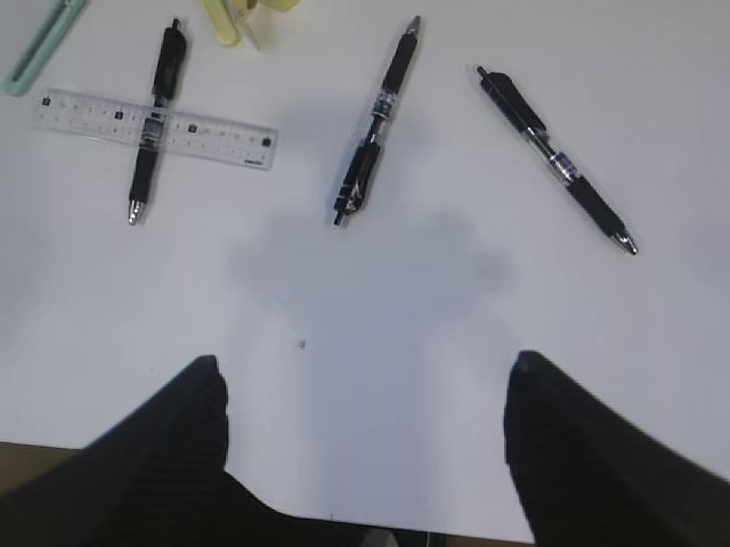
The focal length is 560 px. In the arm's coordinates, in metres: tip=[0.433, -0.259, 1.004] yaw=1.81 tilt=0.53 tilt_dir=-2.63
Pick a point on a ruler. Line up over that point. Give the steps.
Ruler: at (217, 136)
Spot straight below the gripper: (411, 323)
Error right in the image ≈ -0.129 m
Error up in the image ≈ 0.124 m
Image right, in the arm's axes = (cos(yaw), sin(yaw)) = (cos(1.81), sin(1.81)) = (-0.237, 0.972)
Image up, in the arm's axes = (-sin(yaw), cos(yaw)) = (-0.972, -0.237)
Move = error right * image right + error up * image up = -0.129 * (-0.237, 0.972) + 0.124 * (-0.972, -0.237) = (-0.090, -0.155) m
Target = tip + move = (0.433, -0.259) + (-0.090, -0.155) = (0.343, -0.414) m
Distance to move = sqrt((-0.090)^2 + (-0.155)^2) = 0.179 m
Lined up already (within 0.02 m)? 0.179 >= 0.02, so no
